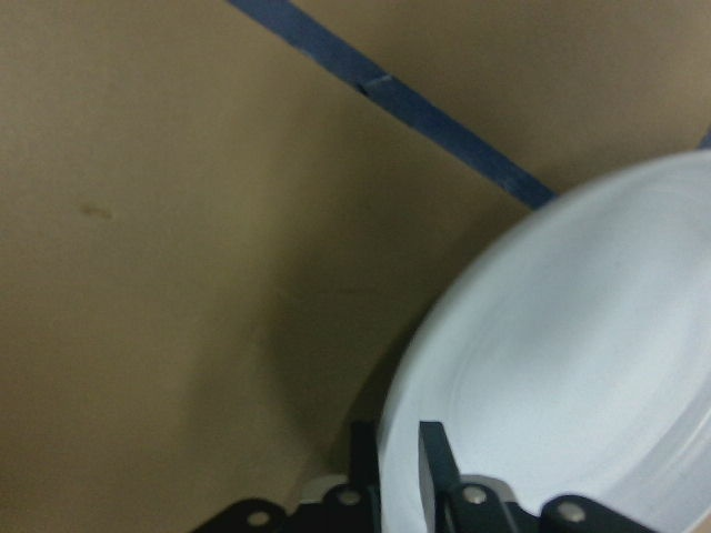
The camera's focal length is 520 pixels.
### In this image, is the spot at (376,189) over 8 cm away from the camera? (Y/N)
Y

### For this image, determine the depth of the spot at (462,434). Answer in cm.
roughly 20.9 cm

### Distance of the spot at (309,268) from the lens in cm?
roughly 18.3 cm

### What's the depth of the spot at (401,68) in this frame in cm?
roughly 17.7 cm

